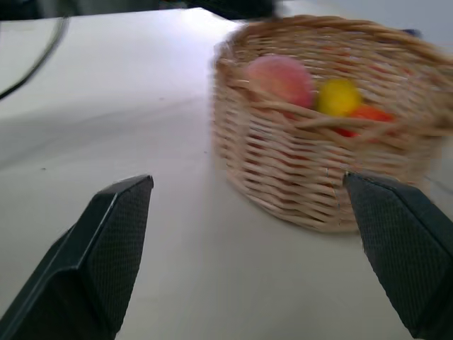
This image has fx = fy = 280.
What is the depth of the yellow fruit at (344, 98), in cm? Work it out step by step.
True span ≈ 4.1 cm
Edges: (318, 98), (361, 98)
Span in the image = 361 - 318 = 43 px
Depth = focal length · true span / span in the image = 280 · 4.1 / 43 = 26.7 cm
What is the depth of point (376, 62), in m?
0.286
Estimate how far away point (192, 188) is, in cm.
24.0
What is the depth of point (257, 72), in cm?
19.8
